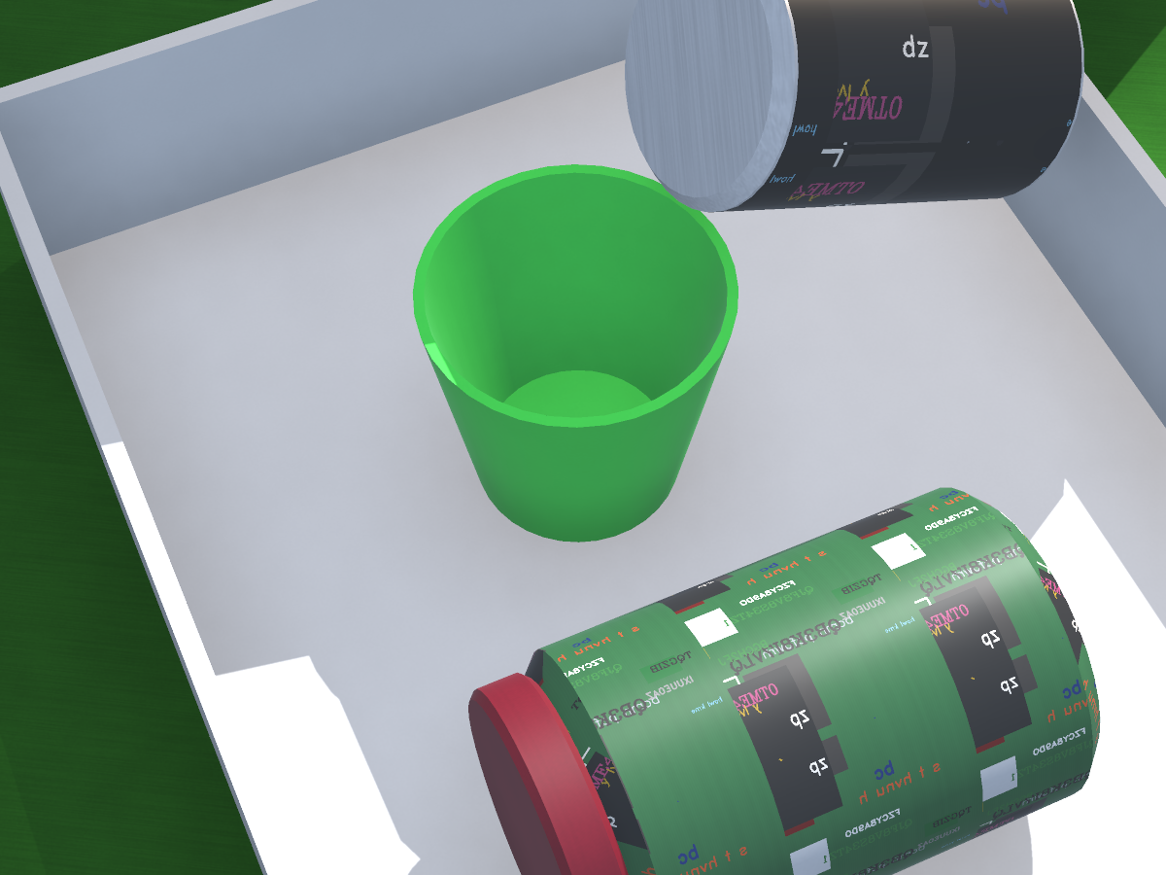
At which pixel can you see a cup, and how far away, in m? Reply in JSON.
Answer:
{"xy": [575, 340], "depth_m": 0.649}

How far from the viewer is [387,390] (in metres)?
0.660

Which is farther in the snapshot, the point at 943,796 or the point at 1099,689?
the point at 1099,689

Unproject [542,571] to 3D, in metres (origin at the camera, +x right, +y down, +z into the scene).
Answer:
(-0.012, 0.039, 0.626)

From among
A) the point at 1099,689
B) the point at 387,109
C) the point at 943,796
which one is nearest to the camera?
the point at 943,796

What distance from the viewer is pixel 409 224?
2.278 ft

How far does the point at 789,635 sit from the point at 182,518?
0.205 m

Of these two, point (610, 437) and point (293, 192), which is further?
point (293, 192)

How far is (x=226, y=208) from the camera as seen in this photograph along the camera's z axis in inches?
27.49

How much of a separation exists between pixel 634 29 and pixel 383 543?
0.164 metres

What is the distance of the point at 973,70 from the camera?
0.577m

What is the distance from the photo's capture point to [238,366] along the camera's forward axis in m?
0.665

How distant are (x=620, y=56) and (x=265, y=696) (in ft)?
0.842

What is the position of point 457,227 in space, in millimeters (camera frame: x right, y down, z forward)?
(-34, -57, 593)

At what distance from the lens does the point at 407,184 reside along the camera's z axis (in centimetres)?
70.3

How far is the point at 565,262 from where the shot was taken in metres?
0.625

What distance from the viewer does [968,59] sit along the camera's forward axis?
576 mm

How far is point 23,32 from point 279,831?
0.313m
